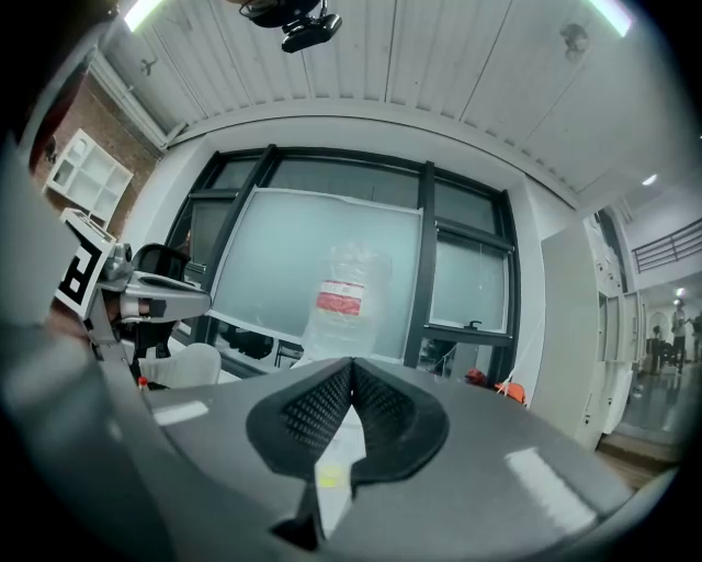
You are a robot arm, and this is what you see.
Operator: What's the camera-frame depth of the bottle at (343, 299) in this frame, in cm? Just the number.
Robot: 52.2
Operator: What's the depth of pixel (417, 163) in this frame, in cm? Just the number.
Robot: 139.5
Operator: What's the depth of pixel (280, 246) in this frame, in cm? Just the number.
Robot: 126.9
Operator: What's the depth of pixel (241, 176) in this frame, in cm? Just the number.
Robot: 152.0
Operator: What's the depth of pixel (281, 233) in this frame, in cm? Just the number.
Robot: 129.3
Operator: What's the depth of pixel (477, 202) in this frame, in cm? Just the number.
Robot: 144.3
